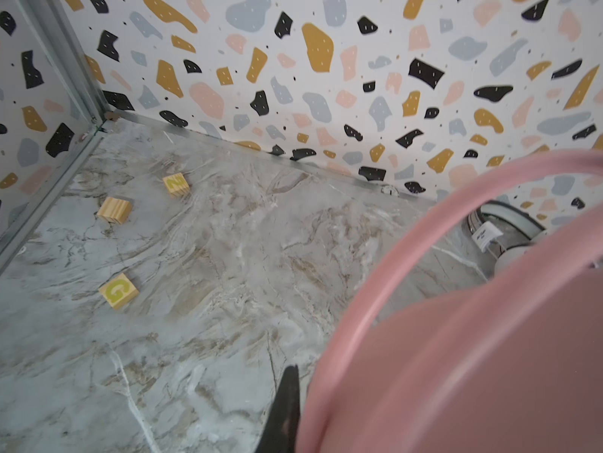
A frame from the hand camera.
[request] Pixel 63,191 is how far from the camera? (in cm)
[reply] 38.6 cm.
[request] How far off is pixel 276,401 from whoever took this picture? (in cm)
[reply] 7.6 cm.
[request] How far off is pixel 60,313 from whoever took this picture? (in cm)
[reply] 31.0 cm.
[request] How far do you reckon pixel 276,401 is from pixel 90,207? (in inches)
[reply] 16.9 in.
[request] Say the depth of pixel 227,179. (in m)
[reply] 0.451 m.
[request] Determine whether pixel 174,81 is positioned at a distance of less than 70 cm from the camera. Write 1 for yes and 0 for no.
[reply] 1
